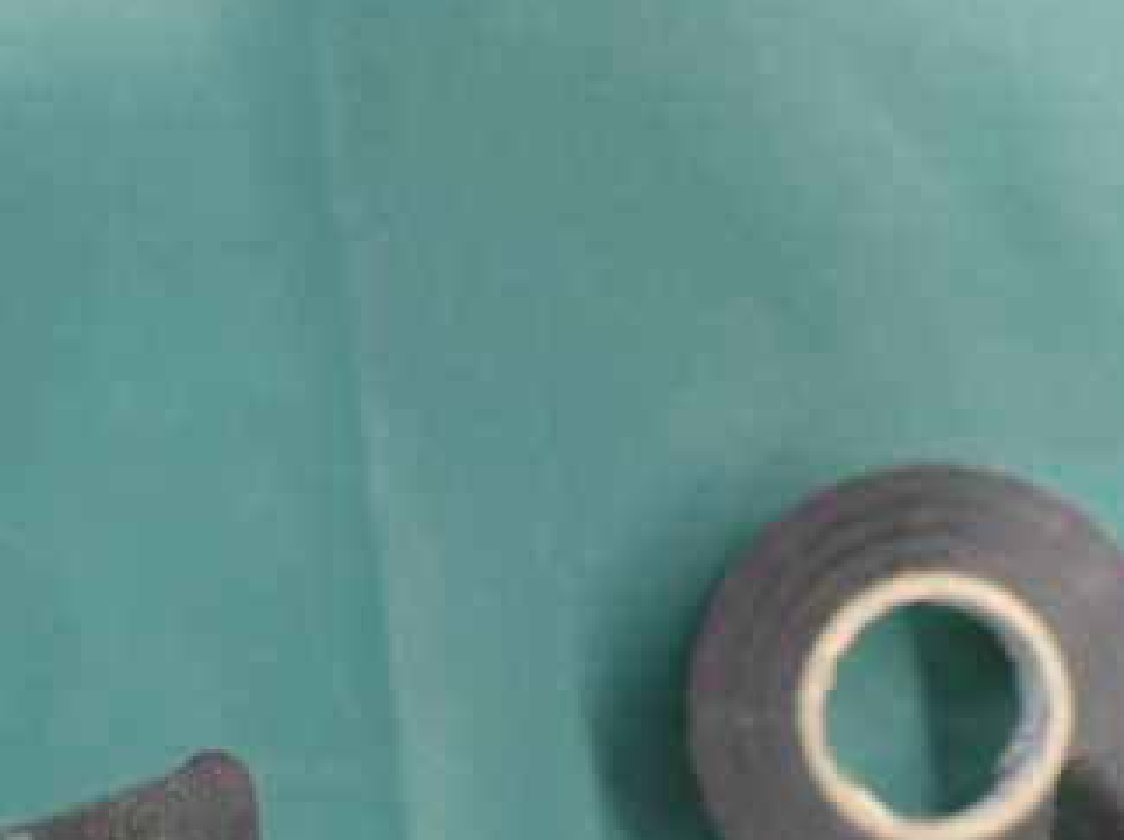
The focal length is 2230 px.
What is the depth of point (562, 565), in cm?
31.8
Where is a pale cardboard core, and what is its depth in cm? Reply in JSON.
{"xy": [1055, 684], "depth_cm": 30.4}
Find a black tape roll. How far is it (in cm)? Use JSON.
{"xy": [985, 544], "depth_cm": 30.4}
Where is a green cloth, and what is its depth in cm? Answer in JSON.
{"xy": [120, 341], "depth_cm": 31.5}
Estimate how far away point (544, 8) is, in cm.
31.8
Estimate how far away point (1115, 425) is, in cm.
32.2
